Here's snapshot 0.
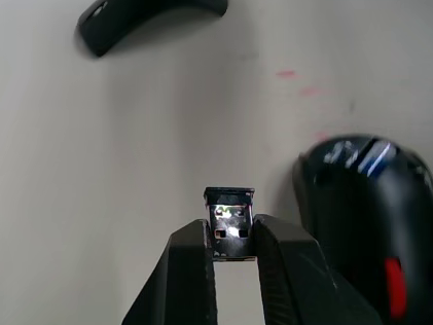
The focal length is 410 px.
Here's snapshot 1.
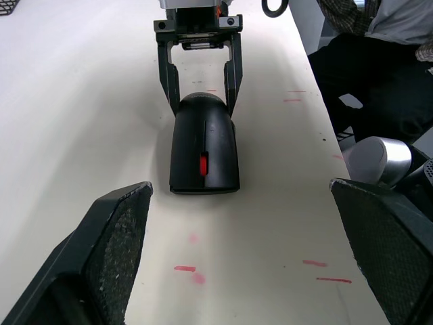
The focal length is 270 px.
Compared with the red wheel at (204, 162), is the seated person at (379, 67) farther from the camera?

yep

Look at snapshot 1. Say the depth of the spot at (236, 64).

24.0 centimeters

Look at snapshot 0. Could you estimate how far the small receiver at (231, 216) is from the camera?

10.2 centimeters

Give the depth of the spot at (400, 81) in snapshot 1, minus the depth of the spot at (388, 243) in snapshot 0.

69.0 centimeters

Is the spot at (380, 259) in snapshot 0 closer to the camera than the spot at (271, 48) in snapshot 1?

yep

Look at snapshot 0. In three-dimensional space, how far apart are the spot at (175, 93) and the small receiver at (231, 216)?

17.7 centimeters

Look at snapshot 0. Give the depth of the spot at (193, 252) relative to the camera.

7.9 centimeters

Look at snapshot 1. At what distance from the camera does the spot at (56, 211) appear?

22.1 centimeters

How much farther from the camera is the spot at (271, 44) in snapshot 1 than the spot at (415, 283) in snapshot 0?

26.6 centimeters

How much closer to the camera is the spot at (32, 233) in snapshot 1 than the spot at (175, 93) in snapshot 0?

5.8 centimeters

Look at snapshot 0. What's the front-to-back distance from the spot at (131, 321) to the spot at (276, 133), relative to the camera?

17.3 centimeters

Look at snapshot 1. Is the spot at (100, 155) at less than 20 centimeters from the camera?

nope

